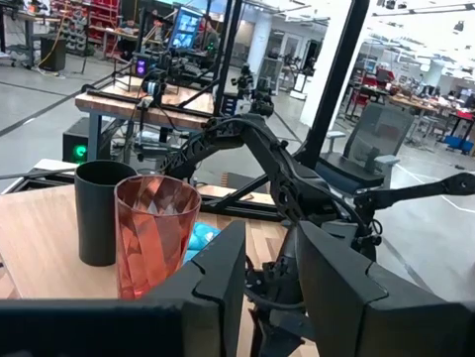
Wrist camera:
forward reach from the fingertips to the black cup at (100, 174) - 0.32 meters
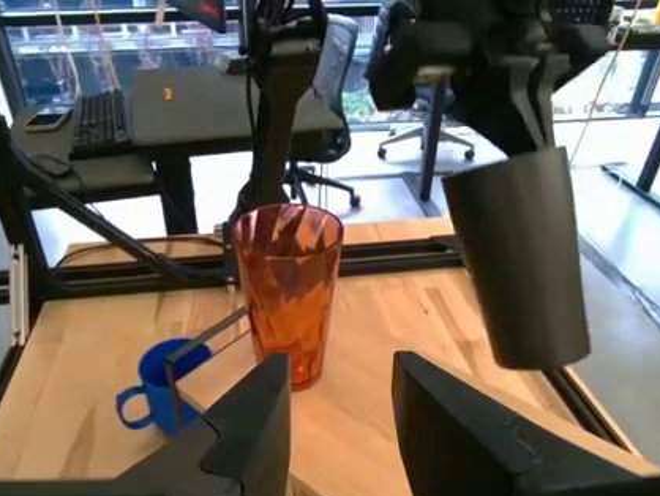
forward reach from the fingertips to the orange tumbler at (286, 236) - 0.35 meters
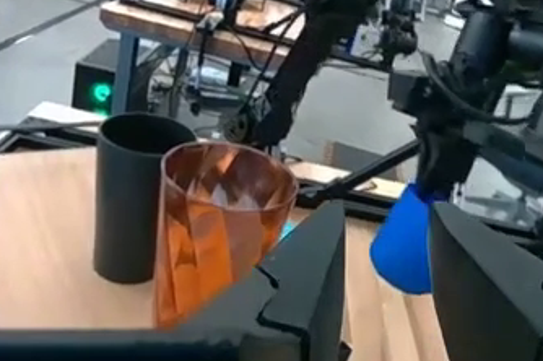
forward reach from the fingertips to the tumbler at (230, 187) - 0.25 meters
